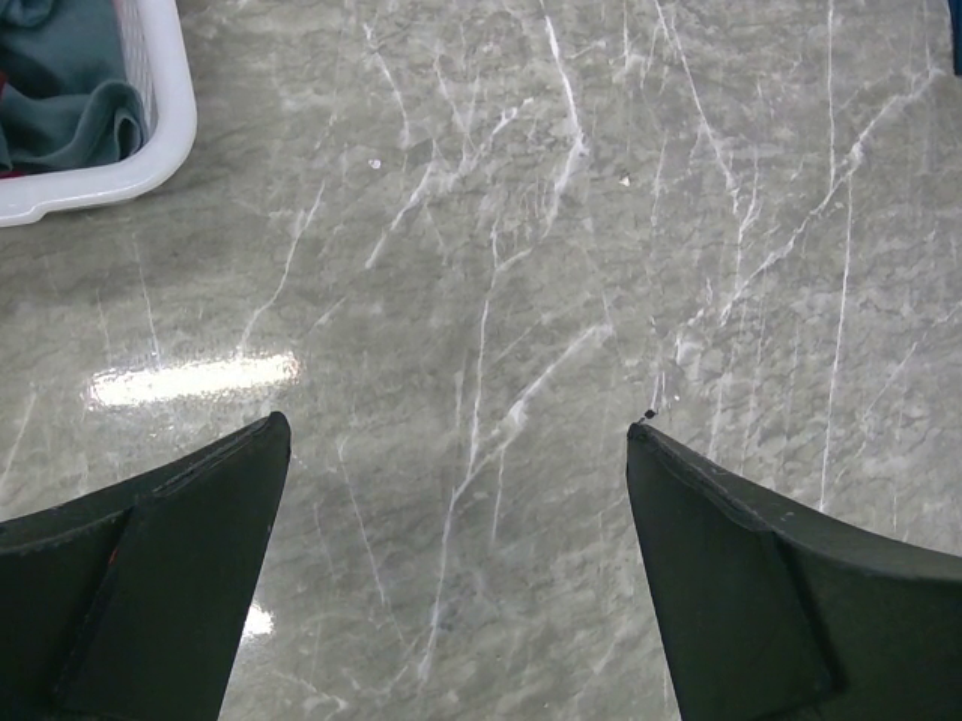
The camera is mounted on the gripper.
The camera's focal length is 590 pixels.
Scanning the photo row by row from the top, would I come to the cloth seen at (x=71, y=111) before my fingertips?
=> yes
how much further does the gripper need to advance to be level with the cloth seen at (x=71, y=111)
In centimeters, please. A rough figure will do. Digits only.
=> 18
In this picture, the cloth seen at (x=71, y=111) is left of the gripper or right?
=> left
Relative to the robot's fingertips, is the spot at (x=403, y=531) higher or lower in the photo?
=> lower
